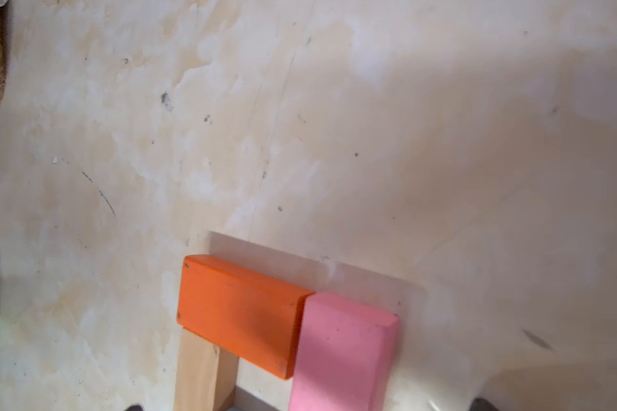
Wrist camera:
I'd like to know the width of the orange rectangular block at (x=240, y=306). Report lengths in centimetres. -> Around 3.1 cm
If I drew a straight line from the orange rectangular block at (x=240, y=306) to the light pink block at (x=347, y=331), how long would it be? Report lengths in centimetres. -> Around 4.4 cm
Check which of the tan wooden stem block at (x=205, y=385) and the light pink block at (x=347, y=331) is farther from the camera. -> The tan wooden stem block
